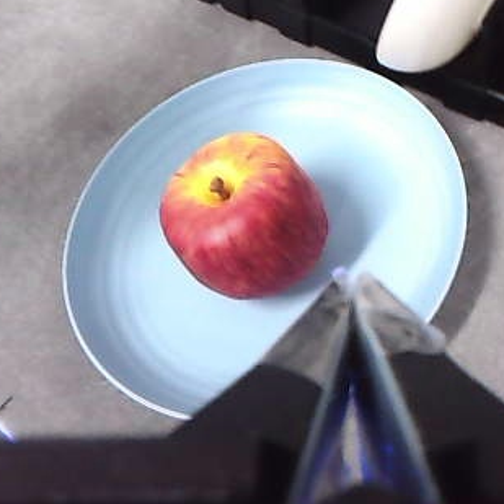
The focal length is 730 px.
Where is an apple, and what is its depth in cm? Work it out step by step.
Location: (240, 209)
Edges: (191, 157), (298, 280)
Apparent size = √((298 - 191)² + (280 - 157)²) = 163 px
Actual size ≈ 7.3 cm
Depth = focal length · actual size / apparent size = 730 · 7.3 / 163 = 32.7 cm
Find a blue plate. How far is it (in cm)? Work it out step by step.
Location: (168, 340)
Edges: (66, 300), (451, 144)
Apparent size = √((451 - 66)² + (300 - 144)²) = 415 px
Actual size ≈ 19.9 cm
Depth = focal length · actual size / apparent size = 730 · 19.9 / 415 = 35.0 cm
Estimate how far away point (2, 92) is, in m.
0.475
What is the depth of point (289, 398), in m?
0.087
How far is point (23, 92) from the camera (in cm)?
47.2
